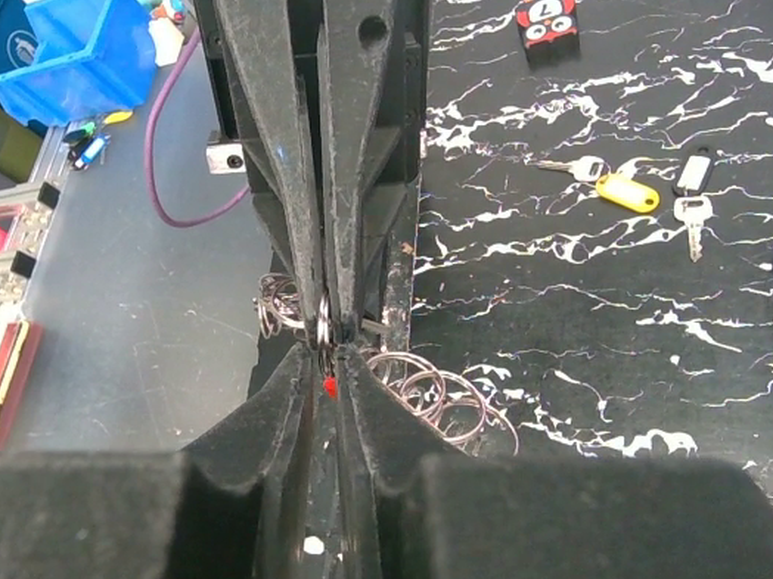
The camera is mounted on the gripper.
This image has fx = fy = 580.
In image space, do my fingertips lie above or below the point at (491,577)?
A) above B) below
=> A
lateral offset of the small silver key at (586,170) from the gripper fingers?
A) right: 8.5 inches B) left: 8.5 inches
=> A
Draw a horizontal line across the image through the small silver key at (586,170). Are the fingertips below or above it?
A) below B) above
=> A
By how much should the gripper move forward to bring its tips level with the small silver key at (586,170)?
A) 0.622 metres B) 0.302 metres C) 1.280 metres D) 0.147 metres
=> B
